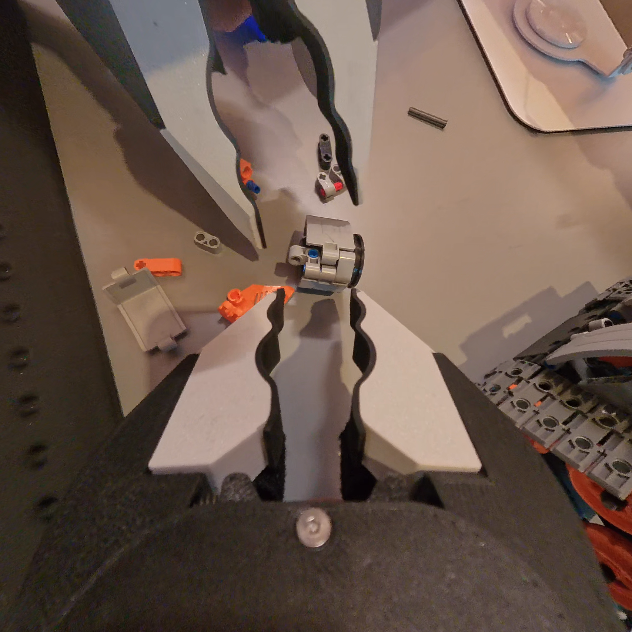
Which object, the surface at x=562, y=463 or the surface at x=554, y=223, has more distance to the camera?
The surface at x=554, y=223, it's more distant.

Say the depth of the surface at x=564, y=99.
It's roughly 10 in from the lens.

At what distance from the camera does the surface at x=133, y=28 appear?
Maybe 4 in.

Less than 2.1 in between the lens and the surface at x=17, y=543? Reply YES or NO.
NO

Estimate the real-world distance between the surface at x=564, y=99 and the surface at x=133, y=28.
Close to 13 in.

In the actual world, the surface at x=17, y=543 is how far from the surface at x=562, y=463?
10 in

